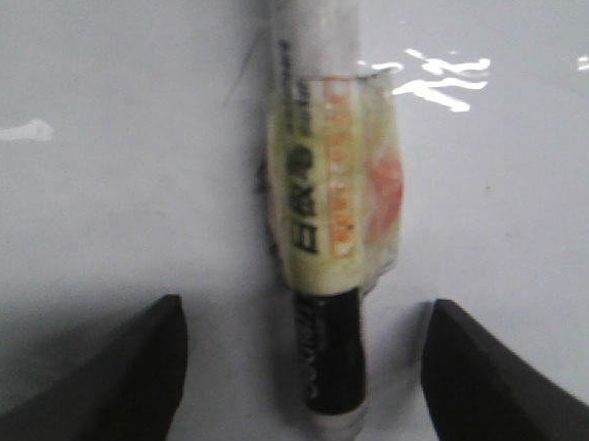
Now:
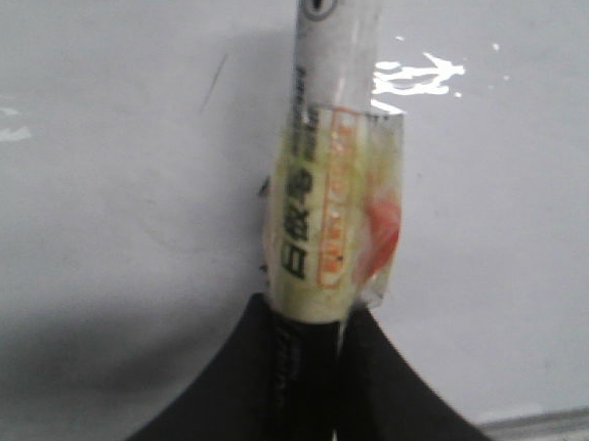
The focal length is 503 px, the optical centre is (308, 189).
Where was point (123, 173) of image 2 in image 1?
[131, 184]
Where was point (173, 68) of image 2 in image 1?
[194, 56]
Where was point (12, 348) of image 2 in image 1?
out of view
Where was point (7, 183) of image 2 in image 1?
out of view
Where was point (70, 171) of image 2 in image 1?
[67, 180]
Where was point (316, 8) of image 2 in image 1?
moved
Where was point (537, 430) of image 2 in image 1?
out of view
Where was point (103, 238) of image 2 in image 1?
[106, 262]
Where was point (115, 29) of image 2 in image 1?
[125, 7]
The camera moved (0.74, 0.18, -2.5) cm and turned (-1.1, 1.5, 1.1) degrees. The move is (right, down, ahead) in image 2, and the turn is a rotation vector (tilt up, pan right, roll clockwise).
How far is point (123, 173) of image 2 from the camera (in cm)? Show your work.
Match in image 1: (131, 184)
Lens distortion: small
Without the rotation = (131, 184) rotated by (1.1, -1.5, -1.1) degrees = (116, 178)
Shift in x = 116 - 123 = -7 px, too small to triangulate
Depth ~ 13.7 cm
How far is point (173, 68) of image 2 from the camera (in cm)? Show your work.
Match in image 1: (194, 56)
Lens distortion: small
Without the rotation = (194, 56) rotated by (1.1, -1.5, -1.1) degrees = (177, 47)
Shift in y = 47 - 68 = -21 px
Pixels from centre = 47 - 189 = -142 px
Depth = (focal length * move down - pixels from centre * move ahead) / shift = (503 * 0.18 - (-142) * (-2.5)) / (-21) = (90.54 - 355) / (-21) = -264.46 / (-21) = 12.6 cm
